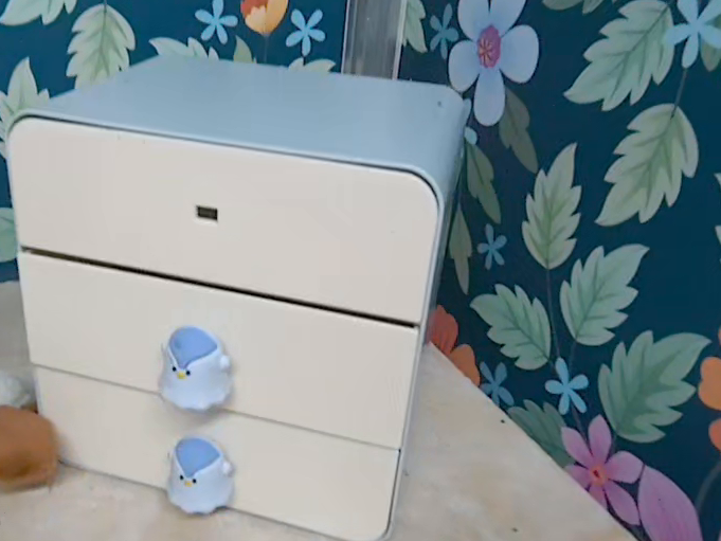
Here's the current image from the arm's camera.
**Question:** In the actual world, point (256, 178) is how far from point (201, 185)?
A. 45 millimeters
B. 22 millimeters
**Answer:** B

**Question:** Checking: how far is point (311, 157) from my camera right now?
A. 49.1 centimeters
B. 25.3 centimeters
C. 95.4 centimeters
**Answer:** B

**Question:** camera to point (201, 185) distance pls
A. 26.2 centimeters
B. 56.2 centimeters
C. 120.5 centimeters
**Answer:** A

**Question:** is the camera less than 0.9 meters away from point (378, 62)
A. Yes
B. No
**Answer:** A

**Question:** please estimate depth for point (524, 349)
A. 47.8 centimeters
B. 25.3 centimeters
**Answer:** A

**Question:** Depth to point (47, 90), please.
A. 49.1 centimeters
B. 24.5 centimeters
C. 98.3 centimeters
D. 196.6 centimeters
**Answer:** A

